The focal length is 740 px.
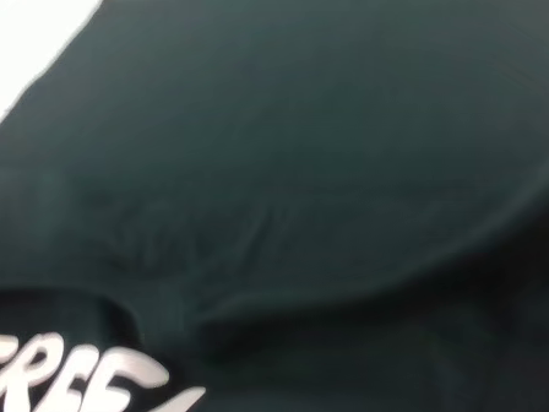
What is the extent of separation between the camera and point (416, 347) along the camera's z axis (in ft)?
0.912

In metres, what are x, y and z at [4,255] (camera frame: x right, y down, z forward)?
(-0.164, 0.030, 0.450)

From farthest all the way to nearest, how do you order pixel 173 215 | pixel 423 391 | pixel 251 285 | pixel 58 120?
pixel 58 120 > pixel 173 215 > pixel 251 285 > pixel 423 391

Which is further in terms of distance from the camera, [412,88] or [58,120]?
[58,120]

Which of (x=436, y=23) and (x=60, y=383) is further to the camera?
(x=436, y=23)

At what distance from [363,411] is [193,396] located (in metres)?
0.079

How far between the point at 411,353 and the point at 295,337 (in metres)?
0.051

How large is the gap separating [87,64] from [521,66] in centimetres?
38.6

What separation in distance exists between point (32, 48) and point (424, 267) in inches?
21.90

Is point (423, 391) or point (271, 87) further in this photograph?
point (271, 87)

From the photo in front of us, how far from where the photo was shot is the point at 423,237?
0.314 metres

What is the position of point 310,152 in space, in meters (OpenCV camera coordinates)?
(0.019, -0.029, 0.400)

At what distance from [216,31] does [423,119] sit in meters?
0.235

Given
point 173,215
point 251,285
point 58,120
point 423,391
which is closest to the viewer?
point 423,391

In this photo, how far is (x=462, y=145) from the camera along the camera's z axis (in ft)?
1.144

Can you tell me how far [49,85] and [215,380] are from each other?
40.5cm

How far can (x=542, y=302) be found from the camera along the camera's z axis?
0.270m

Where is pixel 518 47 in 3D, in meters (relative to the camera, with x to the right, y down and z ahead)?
(0.123, -0.080, 0.380)

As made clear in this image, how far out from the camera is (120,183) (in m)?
0.463

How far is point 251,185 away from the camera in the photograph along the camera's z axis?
0.401m

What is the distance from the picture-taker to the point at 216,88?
49.7cm

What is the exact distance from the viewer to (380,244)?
322 millimetres

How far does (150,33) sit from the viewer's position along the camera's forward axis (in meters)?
0.615
